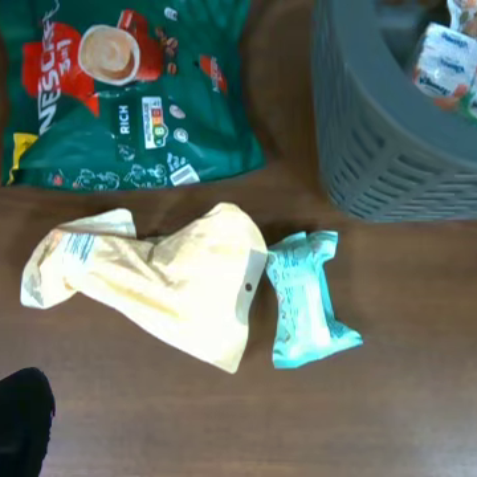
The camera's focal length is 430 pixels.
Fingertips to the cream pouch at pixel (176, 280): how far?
30.3 cm.
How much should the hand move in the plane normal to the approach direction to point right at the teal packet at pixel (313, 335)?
You'd move 2.3 cm right and 16.9 cm down.
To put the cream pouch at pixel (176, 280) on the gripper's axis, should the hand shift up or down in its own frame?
You'd move down.
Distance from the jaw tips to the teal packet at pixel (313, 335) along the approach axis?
Approx. 23.0 cm.
